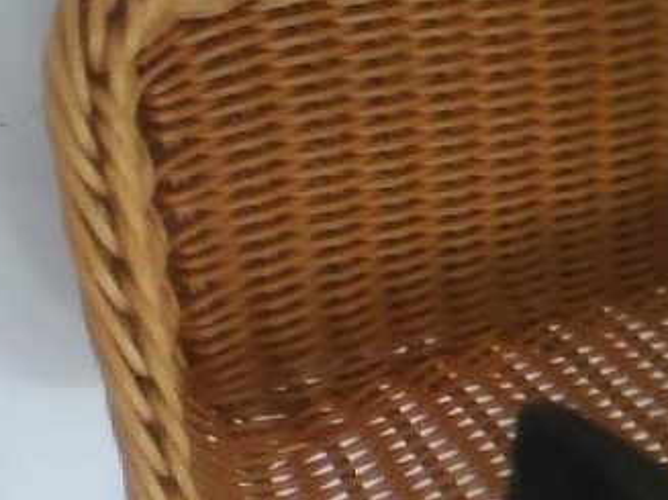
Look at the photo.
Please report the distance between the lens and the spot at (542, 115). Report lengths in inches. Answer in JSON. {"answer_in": 13.1}
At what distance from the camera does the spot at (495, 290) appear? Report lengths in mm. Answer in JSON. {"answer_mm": 343}
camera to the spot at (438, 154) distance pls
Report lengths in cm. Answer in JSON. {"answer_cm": 32.1}
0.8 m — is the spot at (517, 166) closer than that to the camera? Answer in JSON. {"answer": true}
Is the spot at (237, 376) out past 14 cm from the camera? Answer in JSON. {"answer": true}
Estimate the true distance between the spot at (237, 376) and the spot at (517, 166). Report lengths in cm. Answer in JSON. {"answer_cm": 10.9}
